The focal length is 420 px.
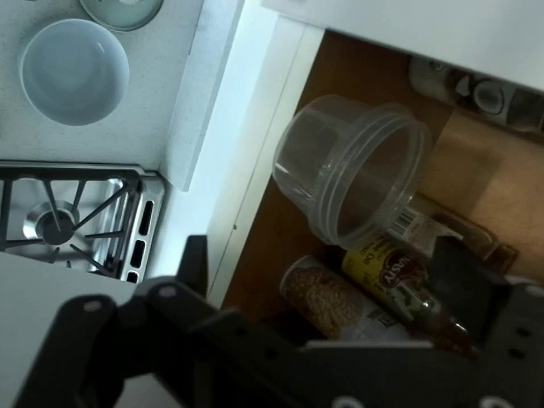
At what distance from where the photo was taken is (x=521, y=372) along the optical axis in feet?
0.268

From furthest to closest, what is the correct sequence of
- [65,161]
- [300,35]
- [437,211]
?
1. [65,161]
2. [437,211]
3. [300,35]

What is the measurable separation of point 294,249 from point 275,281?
0.134 feet

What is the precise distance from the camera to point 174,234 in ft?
3.169

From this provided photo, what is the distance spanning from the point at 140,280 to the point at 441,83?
0.835 meters

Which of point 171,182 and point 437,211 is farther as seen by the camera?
point 171,182

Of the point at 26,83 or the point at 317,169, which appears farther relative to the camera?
the point at 26,83

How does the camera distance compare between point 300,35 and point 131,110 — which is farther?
point 131,110

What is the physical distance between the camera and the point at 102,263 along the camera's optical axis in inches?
37.56

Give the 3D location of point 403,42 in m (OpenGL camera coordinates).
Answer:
(0.075, 0.093, -0.246)

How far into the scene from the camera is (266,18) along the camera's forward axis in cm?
74.6

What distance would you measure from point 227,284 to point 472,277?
0.272 metres

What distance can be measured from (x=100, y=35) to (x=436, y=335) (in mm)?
666

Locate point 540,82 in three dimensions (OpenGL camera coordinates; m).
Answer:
(0.125, 0.057, -0.205)

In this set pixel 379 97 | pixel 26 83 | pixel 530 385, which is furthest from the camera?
pixel 26 83

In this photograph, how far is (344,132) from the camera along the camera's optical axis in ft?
0.961

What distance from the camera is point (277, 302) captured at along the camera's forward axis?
0.465 metres

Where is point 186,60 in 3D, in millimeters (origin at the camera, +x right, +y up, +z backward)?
(-184, 307, -877)

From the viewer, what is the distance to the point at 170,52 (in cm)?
84.3

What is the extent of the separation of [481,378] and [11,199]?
33.76 inches

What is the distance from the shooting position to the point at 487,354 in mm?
87

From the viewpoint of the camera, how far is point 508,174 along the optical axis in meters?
0.488

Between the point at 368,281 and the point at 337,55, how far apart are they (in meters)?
0.230
